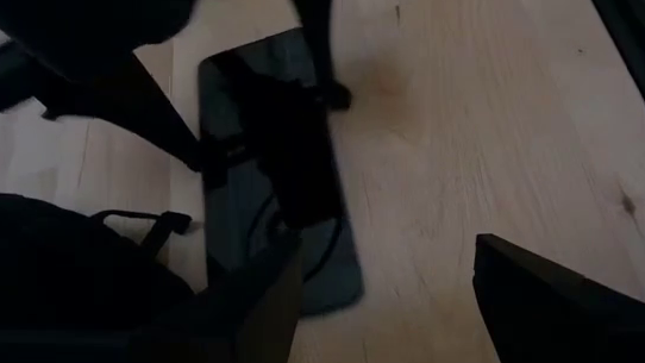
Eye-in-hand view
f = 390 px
the spot at pixel 426,179 depth estimate (inches): 7.5
camera-to-dark flat tablet near 277,188 distance (inches): 8.3
the spot at pixel 177,163 range from camera (inches): 9.3
lens-to-spot at pixel 490,87 distance (inches): 7.7
nearer the camera, the spot at pixel 425,160 or the spot at pixel 16,135: spot at pixel 425,160
the spot at pixel 611,126–the dark flat tablet near 277,188 distance (inches): 6.6
Euclidean the spot at pixel 177,163–the spot at pixel 490,87 (inches): 7.2
est. distance the spot at pixel 426,179 to the spot at pixel 478,106 (inches): 1.9
